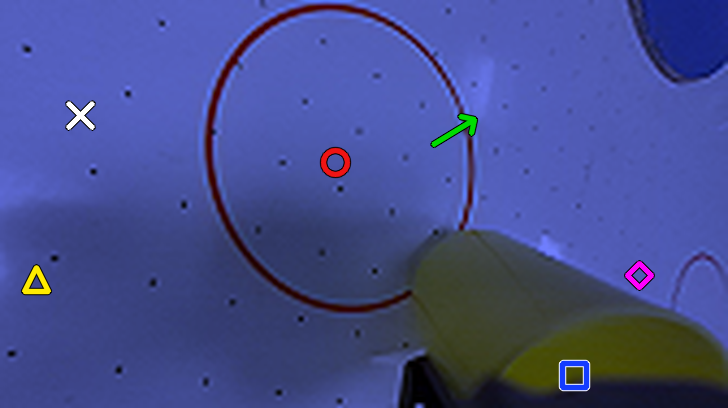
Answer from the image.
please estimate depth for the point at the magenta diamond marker Approximately 11.1in.
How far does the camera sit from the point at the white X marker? Somewhere near 4.5in.
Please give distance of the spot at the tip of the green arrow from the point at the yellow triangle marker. Around 7.3in, point to point.
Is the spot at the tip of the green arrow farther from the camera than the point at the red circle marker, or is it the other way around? The spot at the tip of the green arrow is further away.
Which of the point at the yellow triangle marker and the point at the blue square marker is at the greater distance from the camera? The point at the blue square marker is further.
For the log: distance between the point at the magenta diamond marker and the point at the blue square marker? ~6.6in
